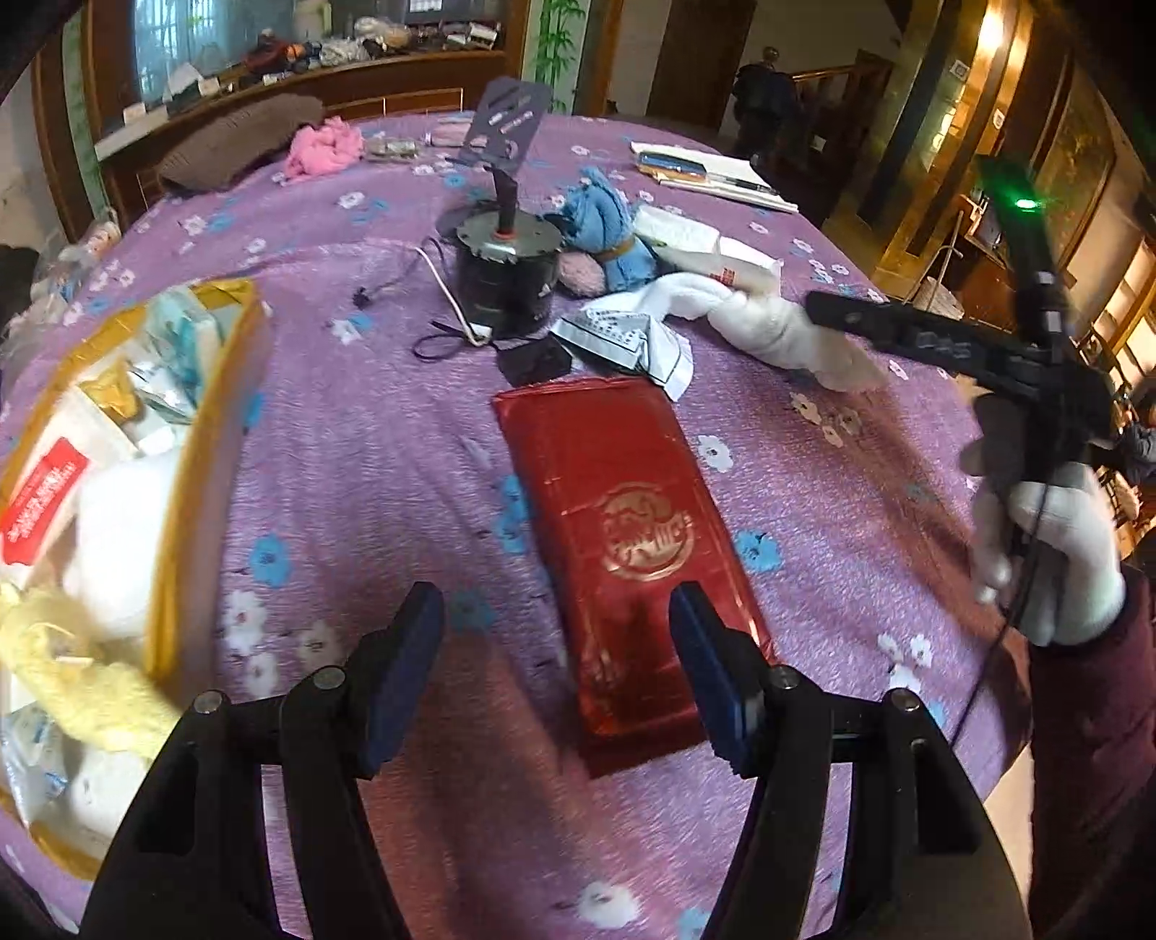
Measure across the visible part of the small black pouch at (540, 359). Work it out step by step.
Real span: about 3.5 cm
Edge pixels: (501, 372), (567, 352)
Span in pixels = sqrt((567 - 501)^2 + (372 - 352)^2) = 69 px
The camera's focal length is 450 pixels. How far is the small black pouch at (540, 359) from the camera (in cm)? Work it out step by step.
Distance from the camera = focal length * real span / span in pixels = 450 * 3.5 / 69 = 22.8 cm
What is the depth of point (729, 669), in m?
0.077
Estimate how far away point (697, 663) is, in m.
0.091
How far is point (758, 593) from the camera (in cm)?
17.3
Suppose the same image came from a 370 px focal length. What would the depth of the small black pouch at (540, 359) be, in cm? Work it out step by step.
Distance from the camera = focal length * real span / span in pixels = 370 * 3.5 / 69 = 18.8 cm
